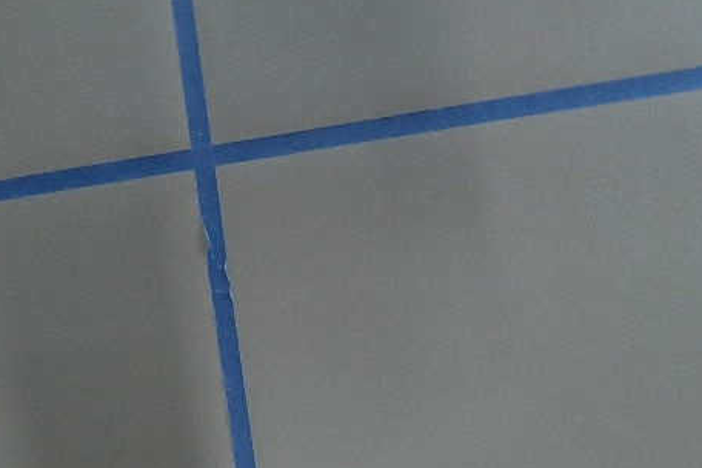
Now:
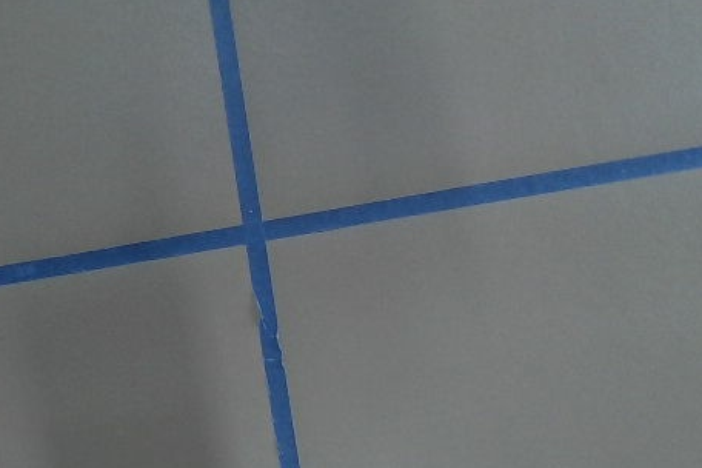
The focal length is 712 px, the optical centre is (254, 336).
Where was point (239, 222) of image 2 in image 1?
[187, 146]
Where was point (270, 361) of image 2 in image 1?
[217, 292]
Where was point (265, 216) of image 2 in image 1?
[214, 140]
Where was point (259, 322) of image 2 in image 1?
[207, 252]
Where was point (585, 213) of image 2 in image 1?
[549, 140]
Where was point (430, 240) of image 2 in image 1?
[386, 168]
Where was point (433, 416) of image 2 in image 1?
[386, 352]
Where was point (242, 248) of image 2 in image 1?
[190, 174]
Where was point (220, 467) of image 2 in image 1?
[165, 403]
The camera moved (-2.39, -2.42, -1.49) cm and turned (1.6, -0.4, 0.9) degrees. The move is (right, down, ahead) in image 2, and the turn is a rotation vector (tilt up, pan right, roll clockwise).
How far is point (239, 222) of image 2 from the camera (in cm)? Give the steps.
In image 1: (187, 146)
Lens distortion: small
Without the rotation = (187, 146) rotated by (-1.6, 0.4, -0.9) degrees = (190, 168)
Parallax in y = 168 − 222 = -54 px
Pixels from centre = 168 − 336 = -168 px
Depth = (focal length × move down − pixels from centre × move ahead) / parallax = (712 × (-2.42) − (-168) × (-1.49)) / (-54) = (-1723.04 − 250.32) / (-54) = -1973.36 / (-54) = 36.5 cm
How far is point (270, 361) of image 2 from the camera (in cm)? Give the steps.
In image 1: (217, 292)
Lens distortion: small
Without the rotation = (217, 292) rotated by (-1.6, 0.4, -0.9) degrees = (221, 312)
Parallax in x = 221 − 270 = -49 px
Pixels from centre = 221 − 254 = -33 px
Depth = (focal length × move right − pixels from centre × move ahead) / parallax = (712 × (-2.39) − (-33) × (-1.49)) / (-49) = (-1701.68 − 49.17) / (-49) = -1750.85 / (-49) = 35.7 cm
